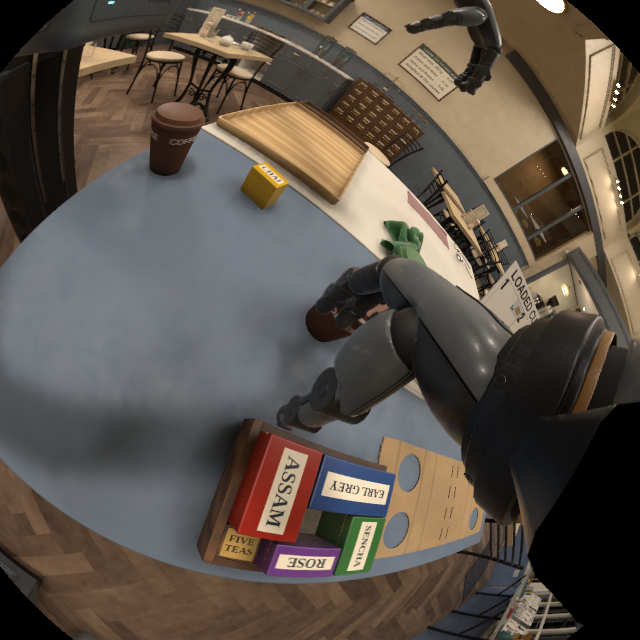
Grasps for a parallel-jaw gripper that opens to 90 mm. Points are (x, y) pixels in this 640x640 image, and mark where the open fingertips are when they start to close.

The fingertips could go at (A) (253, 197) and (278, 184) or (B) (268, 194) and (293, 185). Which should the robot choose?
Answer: A

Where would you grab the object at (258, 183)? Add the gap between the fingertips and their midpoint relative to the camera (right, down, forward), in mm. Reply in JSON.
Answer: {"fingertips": [[244, 173], [277, 204]], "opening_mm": 84, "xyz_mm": [-98, -218, 356]}

